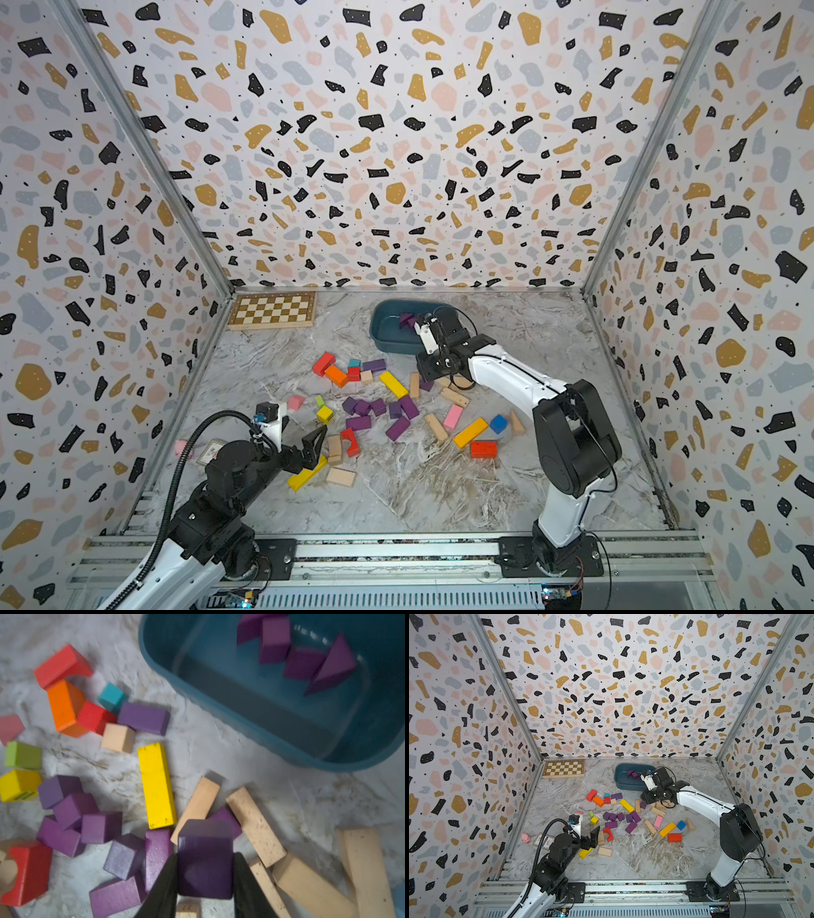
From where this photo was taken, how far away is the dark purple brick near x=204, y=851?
Approx. 3.5 inches.

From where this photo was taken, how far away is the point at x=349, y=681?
Approx. 7.4 inches.

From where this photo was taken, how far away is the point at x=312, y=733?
Approx. 7.4 inches.

